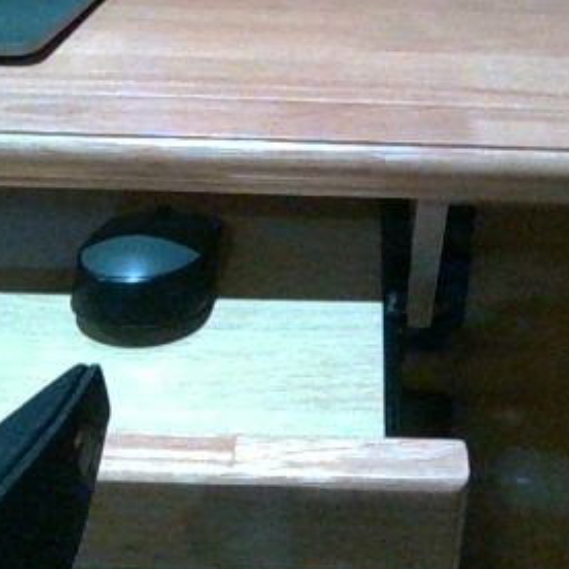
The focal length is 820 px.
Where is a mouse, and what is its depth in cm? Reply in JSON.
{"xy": [149, 269], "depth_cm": 33.7}
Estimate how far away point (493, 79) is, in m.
0.396
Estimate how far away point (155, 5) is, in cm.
49.2
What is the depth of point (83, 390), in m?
0.093
